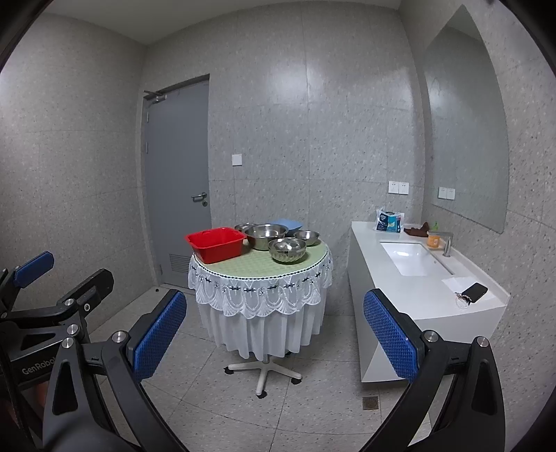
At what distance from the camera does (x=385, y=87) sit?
1.136 meters

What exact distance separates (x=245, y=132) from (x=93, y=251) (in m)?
1.722

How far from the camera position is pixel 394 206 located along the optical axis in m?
1.386

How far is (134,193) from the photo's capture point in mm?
1904

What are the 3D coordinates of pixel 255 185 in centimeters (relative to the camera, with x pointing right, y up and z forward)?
(-14.6, 33.8, 161.2)

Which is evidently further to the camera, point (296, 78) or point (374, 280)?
point (296, 78)

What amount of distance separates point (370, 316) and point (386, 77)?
1.713 m

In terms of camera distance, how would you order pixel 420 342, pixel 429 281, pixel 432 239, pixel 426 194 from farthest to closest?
pixel 426 194 > pixel 432 239 > pixel 429 281 > pixel 420 342

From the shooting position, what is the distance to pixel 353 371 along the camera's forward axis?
1.080 meters

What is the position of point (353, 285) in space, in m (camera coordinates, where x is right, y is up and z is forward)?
(0.479, -0.347, 1.213)

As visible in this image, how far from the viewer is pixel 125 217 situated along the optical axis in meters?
1.820

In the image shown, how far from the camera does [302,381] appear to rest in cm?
105.1

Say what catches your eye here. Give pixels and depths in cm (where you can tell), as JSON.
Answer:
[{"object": "white counter", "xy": [400, 296], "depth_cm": 61.2}, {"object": "phone", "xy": [475, 291]}, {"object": "sink", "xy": [412, 263], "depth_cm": 92.8}, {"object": "blue packet", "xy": [388, 221], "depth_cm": 128.5}]

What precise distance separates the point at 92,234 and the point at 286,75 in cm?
211.5

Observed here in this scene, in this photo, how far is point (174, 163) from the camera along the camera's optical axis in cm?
179.7

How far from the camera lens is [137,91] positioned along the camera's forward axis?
1.595 m

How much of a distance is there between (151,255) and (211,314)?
1.817m

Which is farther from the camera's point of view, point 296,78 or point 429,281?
point 296,78
